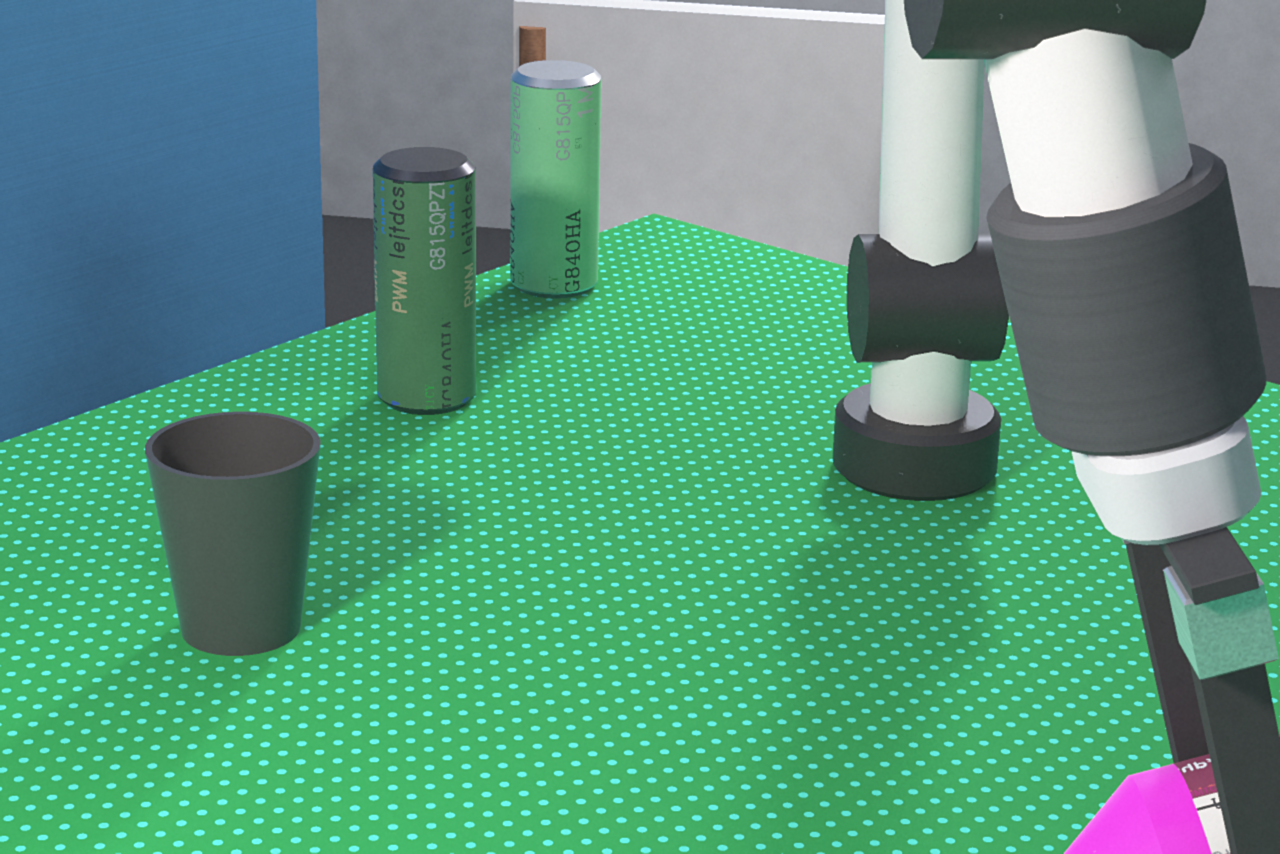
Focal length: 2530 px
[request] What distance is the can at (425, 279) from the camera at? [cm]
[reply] Roughly 131 centimeters.
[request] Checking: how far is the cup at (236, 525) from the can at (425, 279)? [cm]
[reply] Close to 28 centimeters.
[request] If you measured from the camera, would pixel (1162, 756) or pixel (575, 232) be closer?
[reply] It's pixel (1162, 756).
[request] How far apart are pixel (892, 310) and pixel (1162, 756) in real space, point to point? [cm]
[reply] ~29 centimeters
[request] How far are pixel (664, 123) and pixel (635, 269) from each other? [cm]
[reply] They're about 104 centimeters apart.
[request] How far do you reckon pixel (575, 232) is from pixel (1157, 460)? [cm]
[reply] Straight line: 83 centimeters.
